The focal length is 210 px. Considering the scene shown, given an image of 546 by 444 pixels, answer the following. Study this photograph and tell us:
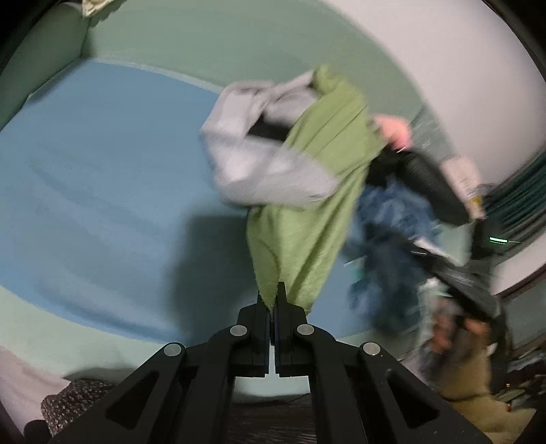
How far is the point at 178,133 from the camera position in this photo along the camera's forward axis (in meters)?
0.274

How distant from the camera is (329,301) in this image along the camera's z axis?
0.292 meters

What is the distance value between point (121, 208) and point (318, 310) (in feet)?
0.937

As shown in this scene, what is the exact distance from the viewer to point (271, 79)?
0.405 metres

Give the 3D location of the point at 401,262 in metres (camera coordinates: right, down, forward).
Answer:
(0.236, 0.059, 0.321)

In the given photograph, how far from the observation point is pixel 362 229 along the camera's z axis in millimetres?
363

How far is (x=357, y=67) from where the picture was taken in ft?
1.262

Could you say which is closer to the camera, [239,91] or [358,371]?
[358,371]

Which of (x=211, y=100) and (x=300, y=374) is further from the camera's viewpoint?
(x=211, y=100)

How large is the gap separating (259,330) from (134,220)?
191mm

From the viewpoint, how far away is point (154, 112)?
266mm

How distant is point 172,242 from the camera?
0.214 m

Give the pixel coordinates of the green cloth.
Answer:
(320,164)

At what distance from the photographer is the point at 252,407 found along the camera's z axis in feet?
0.622

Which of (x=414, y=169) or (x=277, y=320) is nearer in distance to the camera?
(x=277, y=320)

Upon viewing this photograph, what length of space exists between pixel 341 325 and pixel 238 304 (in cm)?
16.8

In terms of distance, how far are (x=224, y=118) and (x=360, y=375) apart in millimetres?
338

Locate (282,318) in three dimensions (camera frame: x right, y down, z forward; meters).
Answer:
(0.006, 0.041, 0.092)

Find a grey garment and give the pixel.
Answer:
(245, 161)
